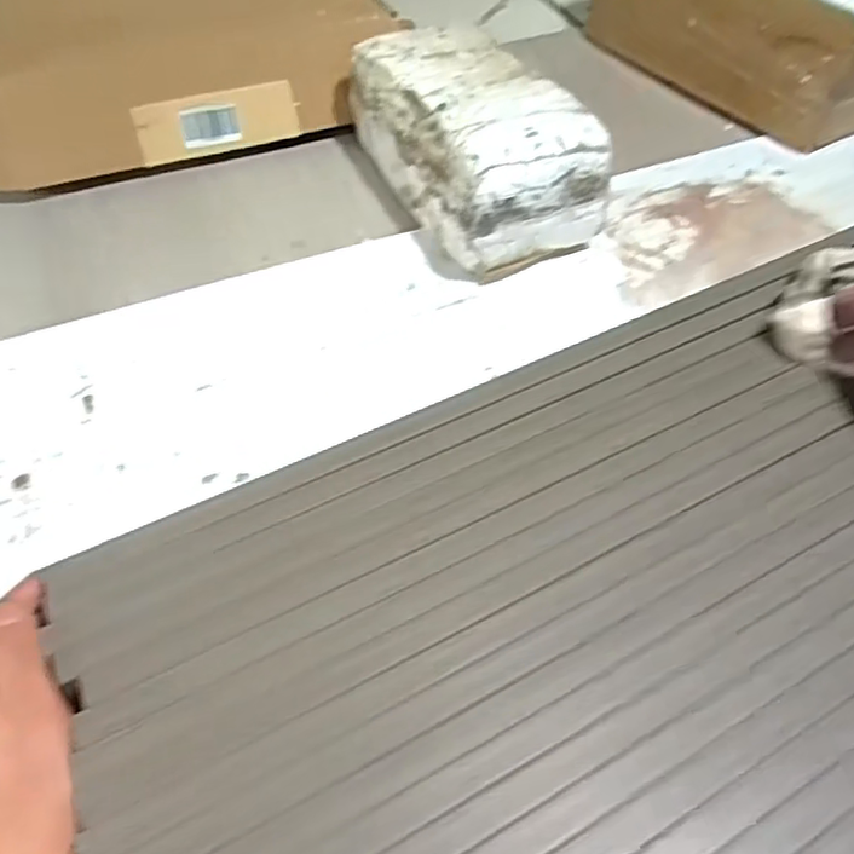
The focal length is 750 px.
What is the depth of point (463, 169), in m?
0.555
